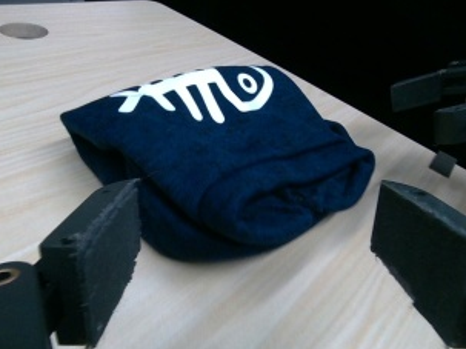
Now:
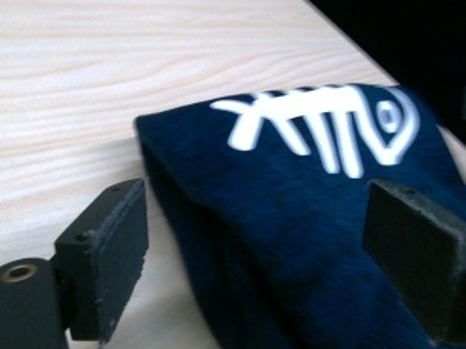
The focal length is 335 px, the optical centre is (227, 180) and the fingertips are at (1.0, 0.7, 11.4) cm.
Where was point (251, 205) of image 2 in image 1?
[141, 142]
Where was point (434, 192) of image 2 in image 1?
[292, 126]
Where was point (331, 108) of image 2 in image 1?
[195, 82]
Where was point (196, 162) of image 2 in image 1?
[100, 126]
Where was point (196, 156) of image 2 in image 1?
[100, 123]
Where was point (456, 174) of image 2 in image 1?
[314, 113]
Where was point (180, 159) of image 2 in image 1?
[91, 127]
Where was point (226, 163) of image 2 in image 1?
[118, 121]
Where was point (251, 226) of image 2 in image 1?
[144, 155]
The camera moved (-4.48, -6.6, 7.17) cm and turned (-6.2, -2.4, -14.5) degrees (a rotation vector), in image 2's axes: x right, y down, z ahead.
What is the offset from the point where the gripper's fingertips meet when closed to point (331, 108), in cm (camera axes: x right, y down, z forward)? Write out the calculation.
Match in image 1: (195, 82)
Lens distortion: small
With the camera's turn undone = (195, 82) rotated by (6.2, 2.4, 14.5) degrees = (239, 38)
Shift in x = 239 − 331 = -92 px
Pixels from centre = 239 − 227 = 12 px
Depth = (focal length × move right − pixels from centre × move ahead) ÷ shift = (335 × (-4.48) − 12 × 7.17) ÷ (-92) = (-1500.8 − 86.04) ÷ (-92) = -1586.84 ÷ (-92) = 17.2 cm
Right of the camera = (x − centre x) × depth ÷ focal length = (331 − 227) × 17.2 ÷ 335 = 5.3 cm
Down from the camera = (y − centre y) × depth ÷ focal length = (108 − 180) × 17.2 ÷ 335 = -3.7 cm
Offset = (right, down, depth) − fingertips = (5.3, -3.7, 17.2) − (1.0, 0.7, 11.4) = (4.3, -4.4, 5.8) cm
Between the fingers? no
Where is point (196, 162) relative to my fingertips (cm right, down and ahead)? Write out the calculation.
Match in image 1: (100, 126)
Lens distortion: small
With the camera's turn undone = (100, 126) rotated by (6.2, 2.4, 14.5) degrees = (135, 60)
Shift in y = 60 − 162 = -102 px
Pixels from centre = 60 − 180 = -120 px
Depth = (focal length × move down − pixels from centre × move ahead) ÷ shift = (335 × (-6.6) − (-120) × 7.17) ÷ (-102) = (-2211 − (-860.4)) ÷ (-102) = -1350.6 ÷ (-102) = 13.2 cm
Right of the camera = (x − centre x) × depth ÷ focal length = (196 − 227) × 13.2 ÷ 335 = -1.2 cm
Down from the camera = (y − centre y) × depth ÷ focal length = (162 − 180) × 13.2 ÷ 335 = -0.7 cm
Offset = (right, down, depth) − fingertips = (-1.2, -0.7, 13.2) − (1.0, 0.7, 11.4) = (-2.2, -1.4, 1.8) cm
Between the fingers? no
